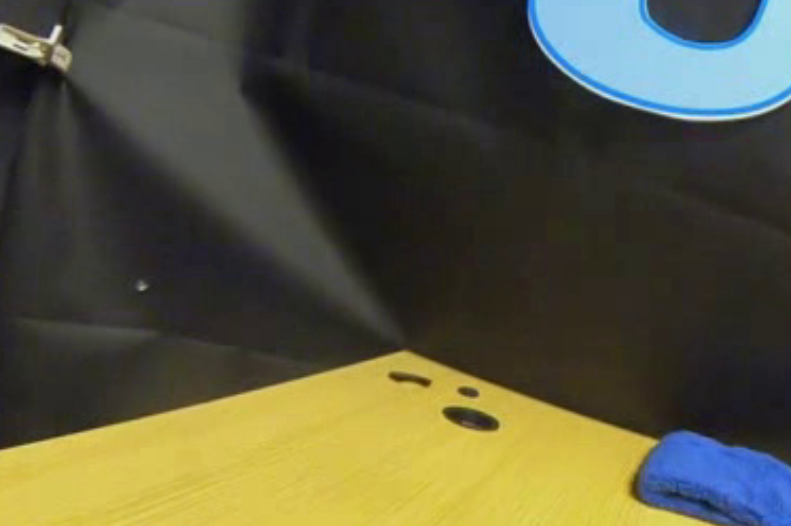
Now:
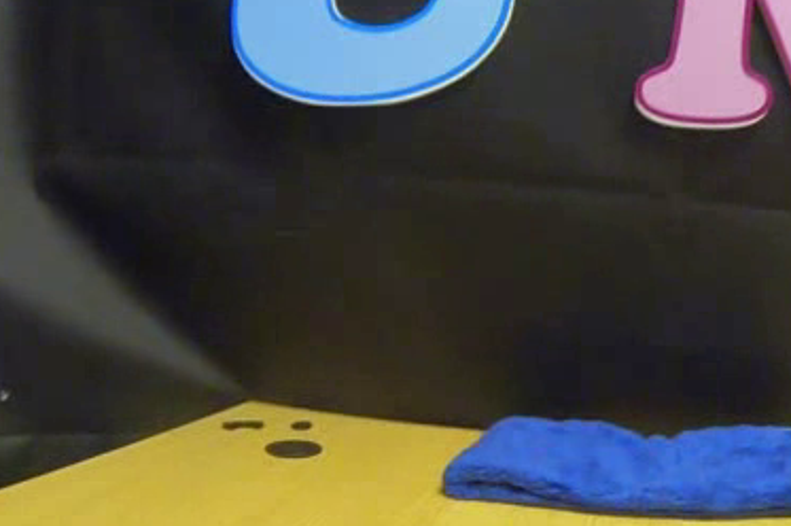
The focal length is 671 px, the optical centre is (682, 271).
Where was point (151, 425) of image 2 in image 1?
[301, 354]
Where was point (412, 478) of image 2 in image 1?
[598, 474]
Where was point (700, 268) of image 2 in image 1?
out of view
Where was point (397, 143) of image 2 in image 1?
[663, 155]
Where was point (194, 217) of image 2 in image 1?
[424, 166]
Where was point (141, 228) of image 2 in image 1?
[357, 159]
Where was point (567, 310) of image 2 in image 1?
[777, 350]
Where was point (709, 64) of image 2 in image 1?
out of view
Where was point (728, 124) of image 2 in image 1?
out of view
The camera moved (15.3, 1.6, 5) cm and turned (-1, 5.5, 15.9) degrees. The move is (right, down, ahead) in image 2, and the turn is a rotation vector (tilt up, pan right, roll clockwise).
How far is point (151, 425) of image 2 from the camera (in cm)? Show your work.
Same point in image 1: (301, 354)
Lens distortion: too large to triangulate
Depth ~ 56.4 cm
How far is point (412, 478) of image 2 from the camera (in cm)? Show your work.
Same point in image 1: (598, 474)
Lens distortion: too large to triangulate
Depth ~ 49.6 cm
